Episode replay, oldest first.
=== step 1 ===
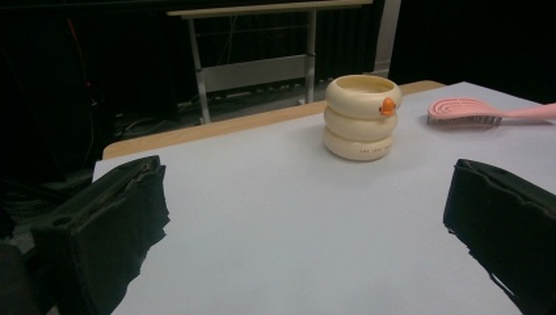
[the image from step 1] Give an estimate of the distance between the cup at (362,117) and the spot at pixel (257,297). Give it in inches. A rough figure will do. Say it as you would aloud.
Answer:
ten inches
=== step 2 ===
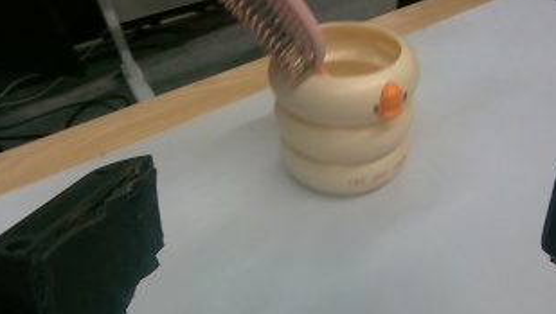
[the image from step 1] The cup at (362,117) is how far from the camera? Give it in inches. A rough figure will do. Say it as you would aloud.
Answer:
fourteen inches
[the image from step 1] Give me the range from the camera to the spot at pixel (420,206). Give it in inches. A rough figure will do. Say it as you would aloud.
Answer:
thirteen inches
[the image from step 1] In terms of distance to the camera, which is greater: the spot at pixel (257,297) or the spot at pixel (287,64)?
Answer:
the spot at pixel (287,64)
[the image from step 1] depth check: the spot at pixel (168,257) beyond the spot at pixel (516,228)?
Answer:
yes
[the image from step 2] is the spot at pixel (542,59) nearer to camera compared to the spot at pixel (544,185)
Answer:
no
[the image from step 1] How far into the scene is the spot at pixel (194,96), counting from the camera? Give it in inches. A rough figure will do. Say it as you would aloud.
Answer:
seventy-five inches
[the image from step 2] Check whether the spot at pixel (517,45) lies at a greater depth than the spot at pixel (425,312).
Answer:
yes
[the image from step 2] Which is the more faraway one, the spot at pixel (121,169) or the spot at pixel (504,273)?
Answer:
the spot at pixel (504,273)
